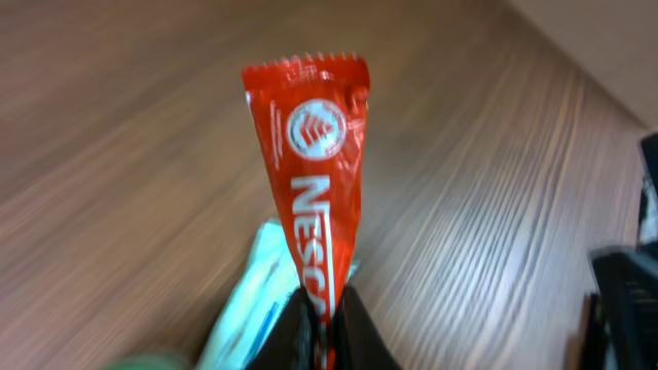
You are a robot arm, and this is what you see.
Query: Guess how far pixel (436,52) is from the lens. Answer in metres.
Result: It's roughly 0.469 metres from the lens.
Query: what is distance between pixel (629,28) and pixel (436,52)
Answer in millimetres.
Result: It comes to 327 millimetres.
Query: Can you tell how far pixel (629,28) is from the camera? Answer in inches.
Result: Approximately 20.4 inches.
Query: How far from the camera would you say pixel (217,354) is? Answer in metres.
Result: Around 0.237 metres.
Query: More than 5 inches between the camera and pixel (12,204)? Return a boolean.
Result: true
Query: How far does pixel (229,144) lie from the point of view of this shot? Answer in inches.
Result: 12.3 inches, roughly.
